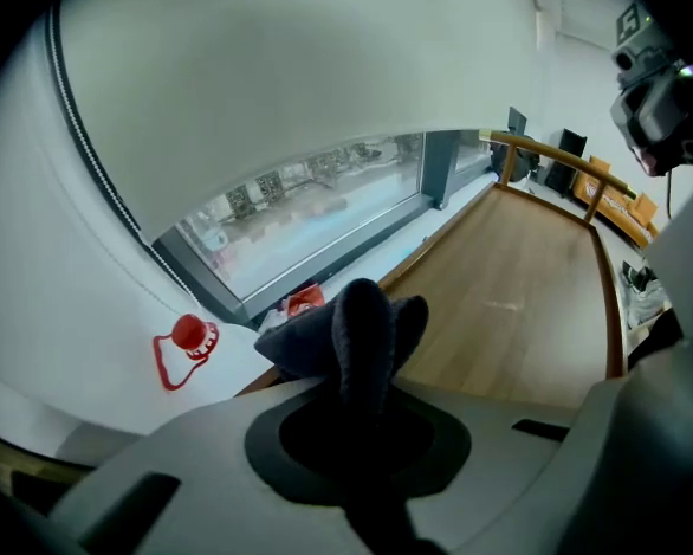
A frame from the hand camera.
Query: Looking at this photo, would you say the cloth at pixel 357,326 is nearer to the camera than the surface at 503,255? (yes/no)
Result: yes
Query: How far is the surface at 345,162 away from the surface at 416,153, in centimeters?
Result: The distance is about 38.0 centimeters.
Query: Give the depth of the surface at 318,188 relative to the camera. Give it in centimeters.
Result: Somewhere near 51.9 centimeters.
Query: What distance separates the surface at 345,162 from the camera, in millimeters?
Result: Depth: 521 millimeters.
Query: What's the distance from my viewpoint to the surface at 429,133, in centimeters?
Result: It's about 56.9 centimeters away.
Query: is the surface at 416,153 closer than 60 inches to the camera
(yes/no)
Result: yes
